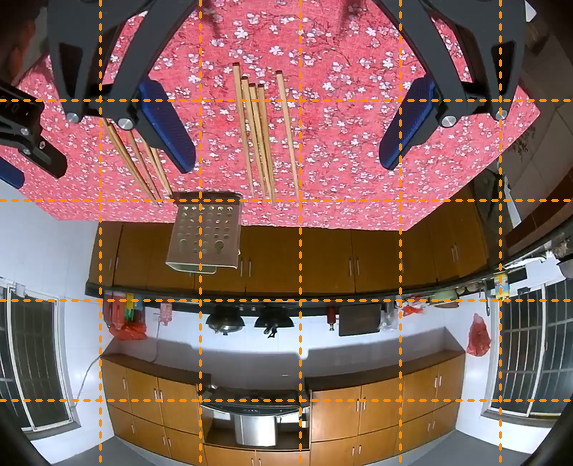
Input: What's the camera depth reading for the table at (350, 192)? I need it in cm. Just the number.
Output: 40.6
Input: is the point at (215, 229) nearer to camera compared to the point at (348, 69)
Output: No.
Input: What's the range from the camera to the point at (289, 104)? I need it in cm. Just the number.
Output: 22.2
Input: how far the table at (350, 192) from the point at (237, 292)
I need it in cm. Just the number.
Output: 122.2
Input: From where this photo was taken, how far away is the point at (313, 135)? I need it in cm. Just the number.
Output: 27.0
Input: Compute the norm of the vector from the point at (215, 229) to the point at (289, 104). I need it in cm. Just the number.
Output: 25.3
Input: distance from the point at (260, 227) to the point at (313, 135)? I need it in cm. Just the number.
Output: 135.8
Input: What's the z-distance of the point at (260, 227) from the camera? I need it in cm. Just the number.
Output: 160.6
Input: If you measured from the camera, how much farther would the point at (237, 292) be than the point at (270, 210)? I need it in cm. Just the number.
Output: 96.1
